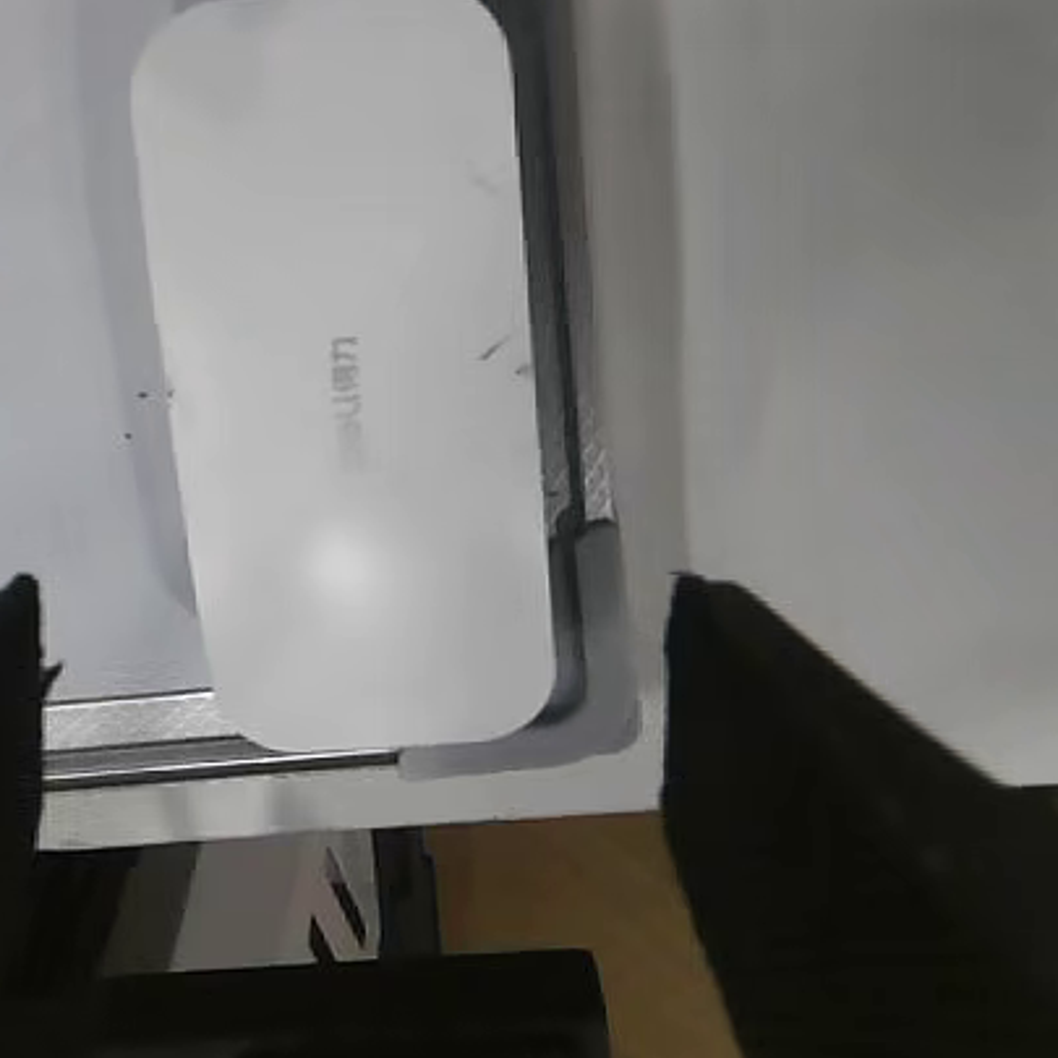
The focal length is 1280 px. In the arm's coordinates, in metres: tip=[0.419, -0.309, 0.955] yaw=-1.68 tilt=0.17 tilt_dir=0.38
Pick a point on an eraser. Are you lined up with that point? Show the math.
Eraser: at (340, 356)
Spot straight below the gripper: (382, 400)
Error right in the picture ≈ -0.007 m
Error up in the picture ≈ 0.007 m
Picture right, in the arm's axes = (cos(yaw), sin(yaw)) = (cos(-1.68), sin(-1.68)) = (-0.109, -0.994)
Picture up, in the arm's axes = (-sin(yaw), cos(yaw)) = (0.994, -0.109)
Move = error right * picture right + error up * picture up = -0.007 * (-0.109, -0.994) + 0.007 * (0.994, -0.109) = (0.008, 0.006) m
Target = tip + move = (0.419, -0.309) + (0.008, 0.006) = (0.427, -0.303) m
Length of the move = sqrt(0.008^2 + 0.006^2) = 0.010 m
Lined up (within 0.02 m)? 0.010 < 0.02, so yes
